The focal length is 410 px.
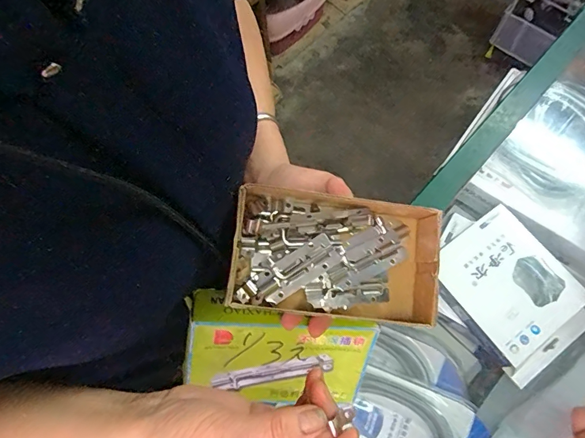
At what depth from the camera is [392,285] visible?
334 mm

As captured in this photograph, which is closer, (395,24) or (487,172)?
(487,172)

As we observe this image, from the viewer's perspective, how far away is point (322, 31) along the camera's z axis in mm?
1796

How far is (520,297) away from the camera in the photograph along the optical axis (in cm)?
53.8

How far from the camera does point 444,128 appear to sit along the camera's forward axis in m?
1.579

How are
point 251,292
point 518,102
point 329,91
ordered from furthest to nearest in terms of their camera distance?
point 329,91 → point 518,102 → point 251,292

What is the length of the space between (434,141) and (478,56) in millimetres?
497

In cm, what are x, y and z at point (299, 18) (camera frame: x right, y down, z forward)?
(3.0, -82.3, 167.0)

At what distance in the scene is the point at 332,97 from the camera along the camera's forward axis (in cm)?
171.3

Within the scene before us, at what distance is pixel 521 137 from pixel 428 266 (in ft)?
1.343

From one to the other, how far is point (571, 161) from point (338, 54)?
135.5 centimetres

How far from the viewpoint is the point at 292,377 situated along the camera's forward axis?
1.213 ft

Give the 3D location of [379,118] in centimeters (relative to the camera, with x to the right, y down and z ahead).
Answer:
(35.0, -40.9, 164.6)

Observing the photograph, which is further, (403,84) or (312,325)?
(403,84)

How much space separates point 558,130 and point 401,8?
1.506 metres

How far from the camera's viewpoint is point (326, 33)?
5.904ft

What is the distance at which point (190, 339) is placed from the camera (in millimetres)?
329

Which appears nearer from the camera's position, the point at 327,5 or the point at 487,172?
the point at 487,172

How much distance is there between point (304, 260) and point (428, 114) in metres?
1.491

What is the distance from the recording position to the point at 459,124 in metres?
1.579

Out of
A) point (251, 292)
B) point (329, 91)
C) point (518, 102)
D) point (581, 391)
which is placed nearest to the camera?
point (251, 292)

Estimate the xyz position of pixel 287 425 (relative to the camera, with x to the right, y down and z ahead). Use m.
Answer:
(-0.003, 0.112, 0.220)

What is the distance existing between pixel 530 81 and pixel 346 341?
1.660 feet
